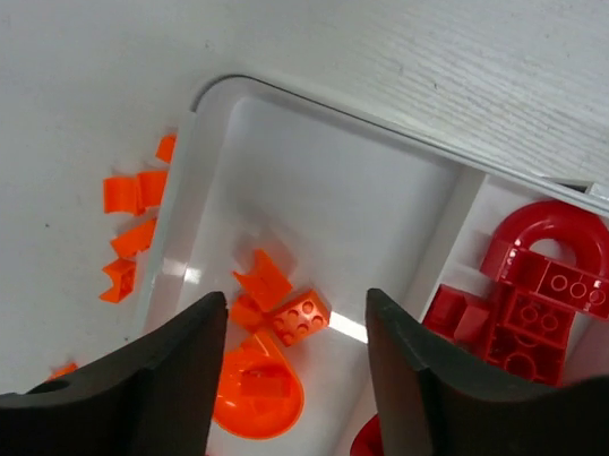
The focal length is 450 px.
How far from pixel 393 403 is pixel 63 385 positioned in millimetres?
65

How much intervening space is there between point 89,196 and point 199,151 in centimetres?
6.0

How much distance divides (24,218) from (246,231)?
0.108 m

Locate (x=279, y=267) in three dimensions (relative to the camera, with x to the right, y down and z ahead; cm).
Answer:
(-1.1, 1.8, 20.0)

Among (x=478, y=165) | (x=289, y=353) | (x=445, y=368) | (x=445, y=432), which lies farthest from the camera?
(x=289, y=353)

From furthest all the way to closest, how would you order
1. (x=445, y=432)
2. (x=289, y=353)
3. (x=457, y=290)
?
1. (x=289, y=353)
2. (x=457, y=290)
3. (x=445, y=432)

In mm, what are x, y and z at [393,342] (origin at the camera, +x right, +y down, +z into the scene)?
(19, 25, 96)

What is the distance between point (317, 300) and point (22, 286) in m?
0.148

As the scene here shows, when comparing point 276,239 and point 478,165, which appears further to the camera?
point 276,239

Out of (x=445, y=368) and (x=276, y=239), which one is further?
(x=276, y=239)

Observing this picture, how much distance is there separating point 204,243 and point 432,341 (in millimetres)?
129

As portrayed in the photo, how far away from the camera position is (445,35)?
176mm

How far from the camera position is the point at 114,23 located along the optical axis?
0.187 m

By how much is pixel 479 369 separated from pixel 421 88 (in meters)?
0.132

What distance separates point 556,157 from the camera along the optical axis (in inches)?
7.18

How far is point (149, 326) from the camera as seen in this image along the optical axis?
0.210 metres

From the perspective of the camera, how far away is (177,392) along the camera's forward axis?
93 mm

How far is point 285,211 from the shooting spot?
0.193 metres

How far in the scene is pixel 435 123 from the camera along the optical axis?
0.601 feet

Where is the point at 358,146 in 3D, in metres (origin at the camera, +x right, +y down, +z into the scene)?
(0.022, -0.033, 0.184)

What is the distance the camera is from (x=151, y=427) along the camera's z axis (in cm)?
7.8

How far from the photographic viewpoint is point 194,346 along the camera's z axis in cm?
10.6
